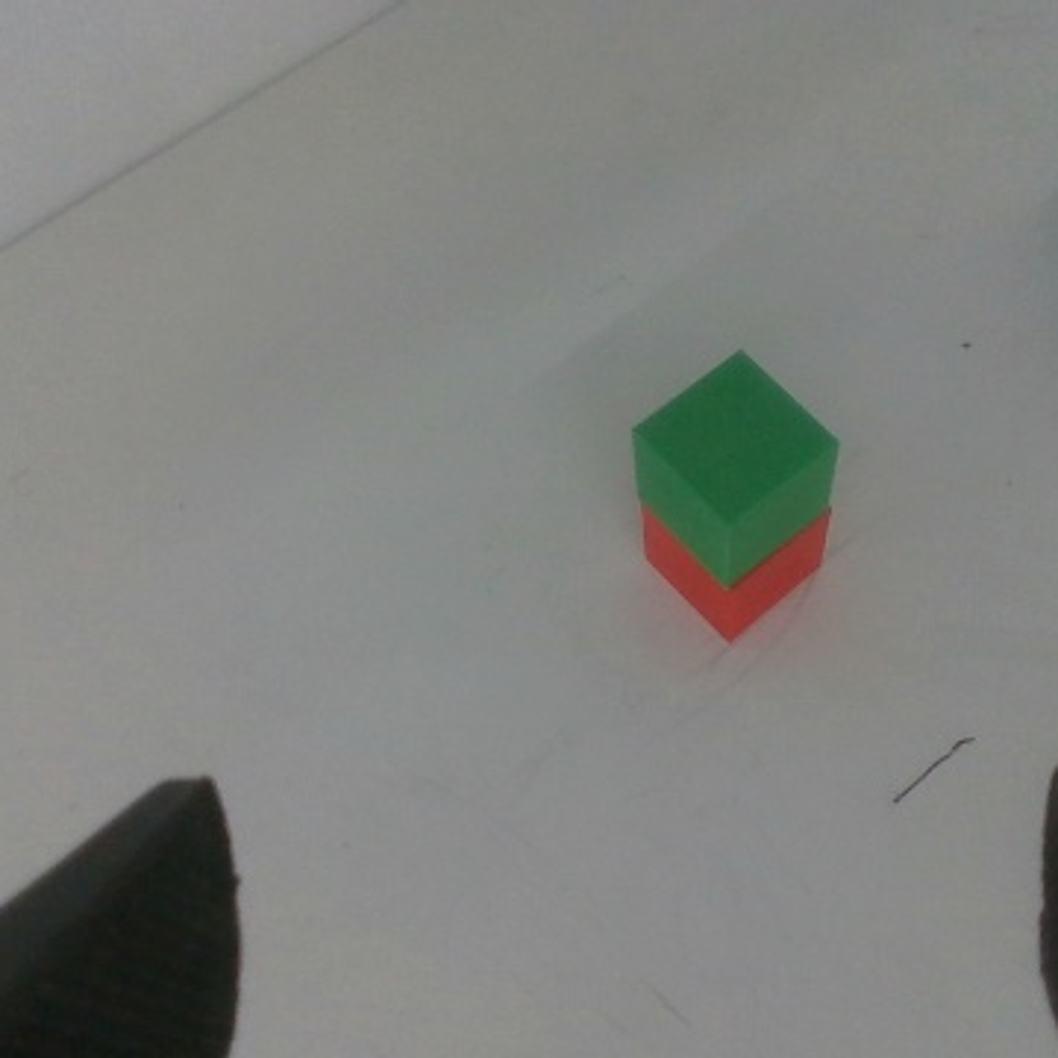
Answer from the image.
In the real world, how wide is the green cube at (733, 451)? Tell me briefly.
Best guess: 0.063 meters.
